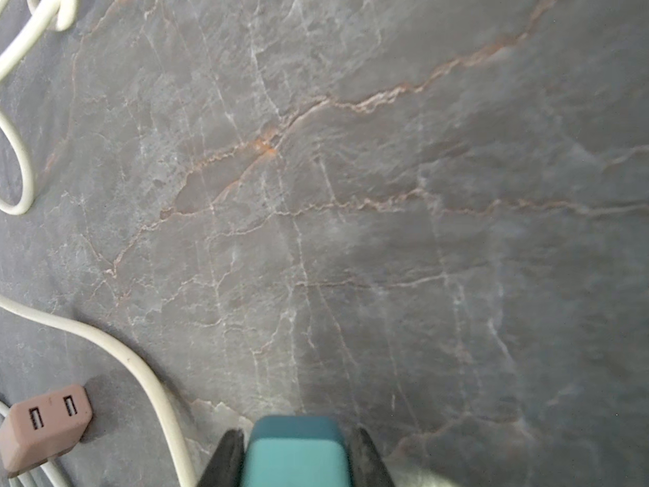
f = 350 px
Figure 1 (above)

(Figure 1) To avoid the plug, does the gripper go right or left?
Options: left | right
right
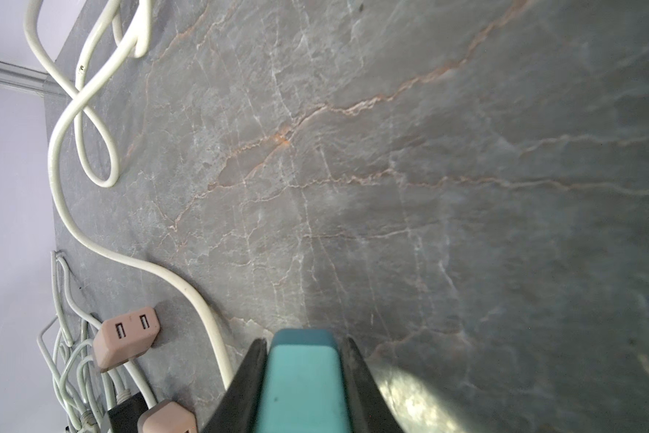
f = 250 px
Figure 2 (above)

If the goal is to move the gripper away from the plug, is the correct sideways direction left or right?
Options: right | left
right
